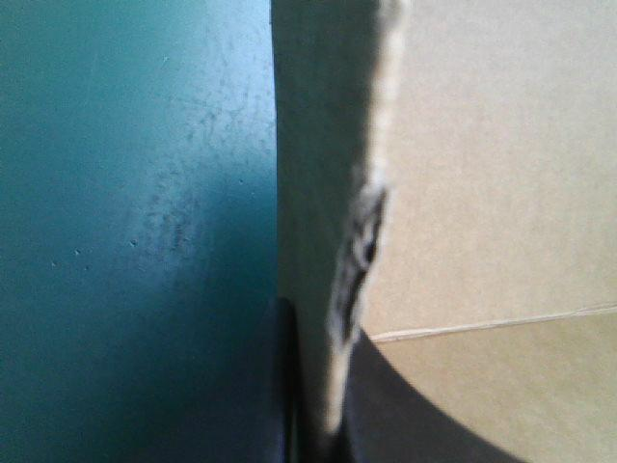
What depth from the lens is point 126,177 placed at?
293 mm

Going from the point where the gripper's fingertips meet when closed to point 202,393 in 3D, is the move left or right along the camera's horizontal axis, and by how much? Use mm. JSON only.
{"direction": "left", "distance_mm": 62}

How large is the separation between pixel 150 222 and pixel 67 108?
0.278 feet

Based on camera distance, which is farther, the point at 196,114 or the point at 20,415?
the point at 196,114

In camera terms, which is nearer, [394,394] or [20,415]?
[394,394]

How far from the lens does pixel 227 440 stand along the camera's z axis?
0.205 ft

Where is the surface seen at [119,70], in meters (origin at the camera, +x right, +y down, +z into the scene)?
(-0.117, -0.086, 0.302)

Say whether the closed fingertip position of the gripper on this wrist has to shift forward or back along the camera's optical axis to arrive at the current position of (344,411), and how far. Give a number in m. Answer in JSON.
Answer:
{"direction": "back", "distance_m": 0.049}

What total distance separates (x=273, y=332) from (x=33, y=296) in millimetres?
228

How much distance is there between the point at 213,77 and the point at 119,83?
59mm

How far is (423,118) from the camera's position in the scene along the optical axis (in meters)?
0.173

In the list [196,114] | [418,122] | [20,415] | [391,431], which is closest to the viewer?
[391,431]

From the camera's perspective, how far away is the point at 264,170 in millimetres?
318

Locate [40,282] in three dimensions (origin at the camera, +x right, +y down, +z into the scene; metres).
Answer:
(-0.149, 0.042, 0.272)

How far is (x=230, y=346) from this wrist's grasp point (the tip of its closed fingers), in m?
0.188

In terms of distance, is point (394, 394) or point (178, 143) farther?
point (178, 143)

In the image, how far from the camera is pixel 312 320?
9.5cm

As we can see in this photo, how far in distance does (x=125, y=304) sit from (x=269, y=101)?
0.521 feet

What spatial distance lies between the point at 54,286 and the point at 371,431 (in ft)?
0.846

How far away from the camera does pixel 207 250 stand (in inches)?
11.78

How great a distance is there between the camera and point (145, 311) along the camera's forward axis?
0.931 ft

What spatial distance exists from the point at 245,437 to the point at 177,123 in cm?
26.8

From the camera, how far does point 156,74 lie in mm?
308

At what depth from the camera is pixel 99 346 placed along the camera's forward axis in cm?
27.4

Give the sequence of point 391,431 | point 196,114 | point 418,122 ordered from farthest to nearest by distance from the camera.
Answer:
point 196,114 → point 418,122 → point 391,431

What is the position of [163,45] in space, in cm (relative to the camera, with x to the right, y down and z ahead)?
(-9.2, -10.6, 31.3)

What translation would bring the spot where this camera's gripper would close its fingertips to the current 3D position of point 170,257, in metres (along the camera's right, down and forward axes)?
(-0.084, -0.001, 0.172)
